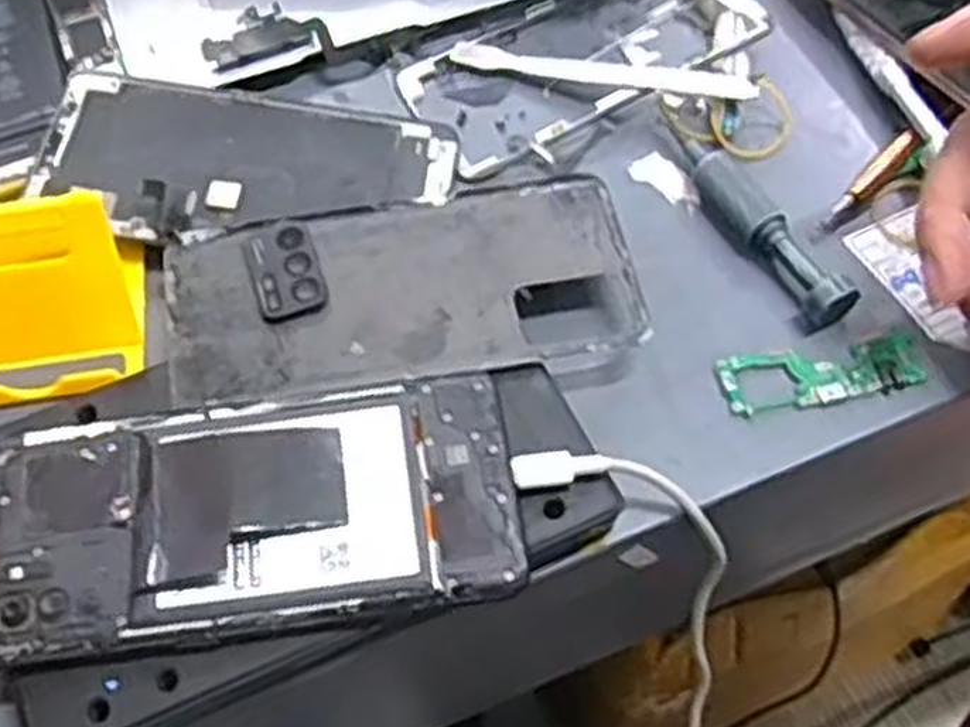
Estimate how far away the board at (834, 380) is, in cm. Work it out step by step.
Edge pixels: (718, 390), (922, 359)
Real size ≈ 6.7 cm
Size in pixels = √((922 - 718)² + (390 - 359)²) = 206 px
Focal length ≈ 1090 px
Distance from the camera = focal length × real size / size in pixels = 1090 × 6.7 / 206 = 35.5 cm
